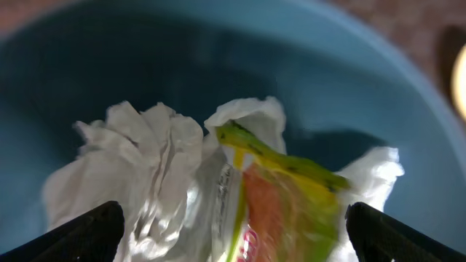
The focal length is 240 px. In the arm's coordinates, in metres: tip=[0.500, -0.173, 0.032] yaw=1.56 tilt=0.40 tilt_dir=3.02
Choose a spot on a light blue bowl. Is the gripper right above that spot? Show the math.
Light blue bowl: at (190, 54)
Going straight down, the gripper lands at: (232, 213)
Gap right in the image ≈ -0.021 m
Gap up in the image ≈ 0.071 m
Image right, in the arm's axes = (cos(yaw), sin(yaw)) = (cos(1.56), sin(1.56)) = (0.011, 1.000)
Image up, in the arm's axes = (-sin(yaw), cos(yaw)) = (-1.000, 0.011)
Move = gap right * image right + gap up * image up = -0.021 * (0.011, 1.000) + 0.071 * (-1.000, 0.011) = (-0.071, -0.020) m
Target = tip + move = (0.500, -0.173) + (-0.071, -0.020) = (0.429, -0.193) m
Distance to move = sqrt((-0.071)^2 + (-0.020)^2) = 0.074 m
Lined up (within 0.02 m)? 0.074 >= 0.02, so no
